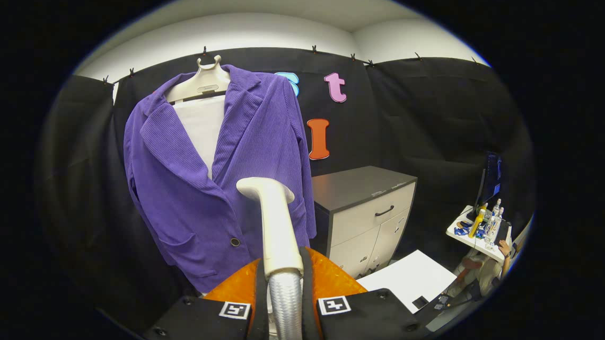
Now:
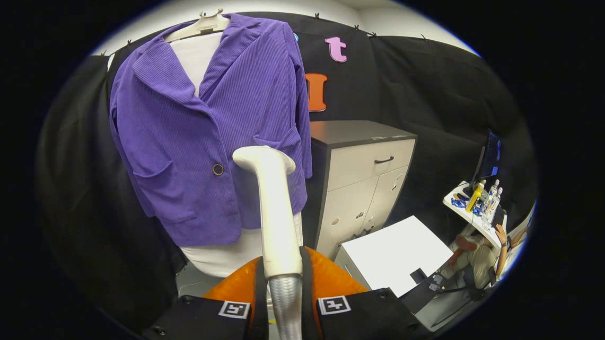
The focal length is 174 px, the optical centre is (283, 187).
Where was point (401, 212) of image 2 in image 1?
[406, 247]
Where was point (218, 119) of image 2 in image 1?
[232, 202]
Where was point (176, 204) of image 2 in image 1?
[199, 265]
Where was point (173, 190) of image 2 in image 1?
[196, 255]
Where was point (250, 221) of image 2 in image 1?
hidden
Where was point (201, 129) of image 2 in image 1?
[217, 210]
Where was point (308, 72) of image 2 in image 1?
[310, 119]
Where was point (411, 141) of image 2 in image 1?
[411, 185]
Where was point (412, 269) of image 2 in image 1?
[415, 297]
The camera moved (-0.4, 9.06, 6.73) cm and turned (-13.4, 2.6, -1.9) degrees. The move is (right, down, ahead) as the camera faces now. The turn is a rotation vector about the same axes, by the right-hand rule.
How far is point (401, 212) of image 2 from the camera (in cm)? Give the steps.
Same point in image 1: (406, 247)
Lens distortion: too large to triangulate
Estimated depth ≈ 136.2 cm
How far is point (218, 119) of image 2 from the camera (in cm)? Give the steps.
Same point in image 1: (232, 202)
Lens distortion: too large to triangulate
Estimated depth ≈ 28.4 cm
